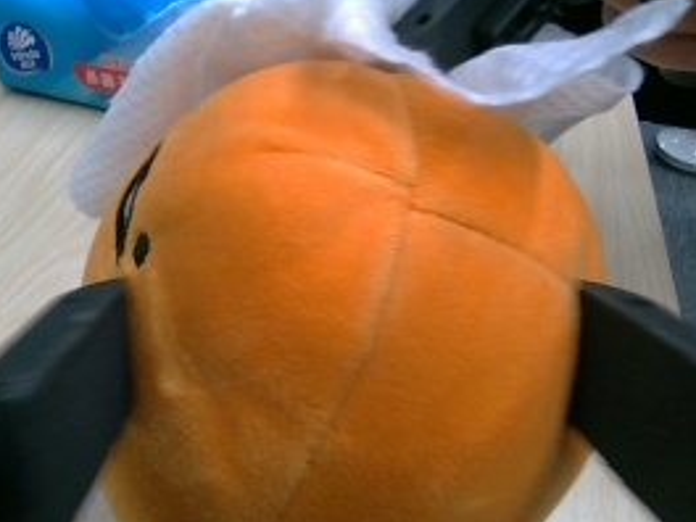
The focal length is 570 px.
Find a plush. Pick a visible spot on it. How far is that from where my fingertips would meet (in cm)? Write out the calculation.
Where the fingertips would meet: at (343, 312), depth ≈ 11.4 cm
Plush: at (346, 241), depth ≈ 8.2 cm
Forward = object depth - fingertip depth = 8.2 - 11.4 = -3.2 cm
Right of the fingertips ≈ -0.2 cm
Down from the fingertips ≈ -1.2 cm
Distance = √(forward² + right² + down²) = √((-3.2)² + (-0.2)² + (-1.2)²) = 3.4 cm
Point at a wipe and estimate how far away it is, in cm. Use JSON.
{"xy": [317, 9], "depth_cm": 10.0}
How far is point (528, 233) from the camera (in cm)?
8.6
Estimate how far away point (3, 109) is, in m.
0.326
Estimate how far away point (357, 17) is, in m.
0.098
